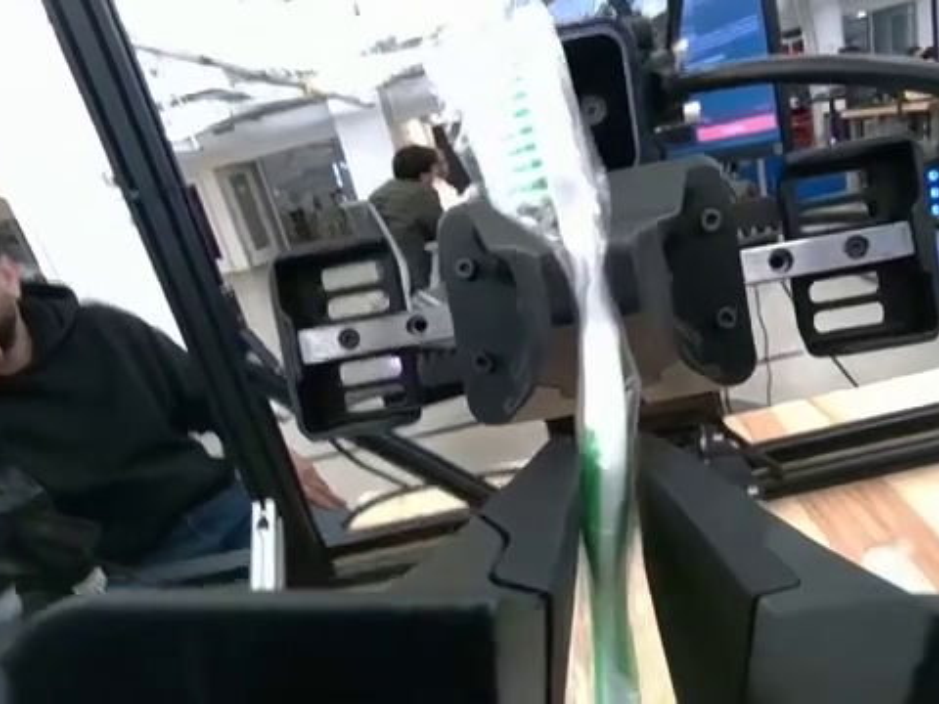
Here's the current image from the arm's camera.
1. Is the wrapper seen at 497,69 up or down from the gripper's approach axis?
up
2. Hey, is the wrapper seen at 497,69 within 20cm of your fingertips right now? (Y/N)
Y
